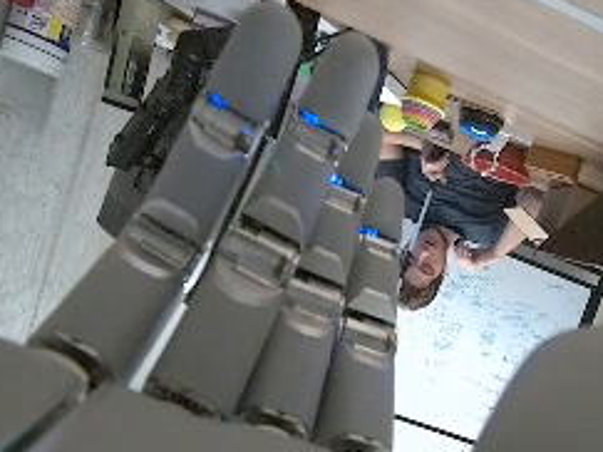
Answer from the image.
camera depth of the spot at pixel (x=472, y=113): 3.3 feet
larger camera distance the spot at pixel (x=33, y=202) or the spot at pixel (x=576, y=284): the spot at pixel (x=576, y=284)
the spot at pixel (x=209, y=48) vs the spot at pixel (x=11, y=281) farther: the spot at pixel (x=11, y=281)
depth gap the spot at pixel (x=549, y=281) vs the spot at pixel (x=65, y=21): 3.6 feet
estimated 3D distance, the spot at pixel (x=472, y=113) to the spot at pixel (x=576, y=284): 5.2 feet
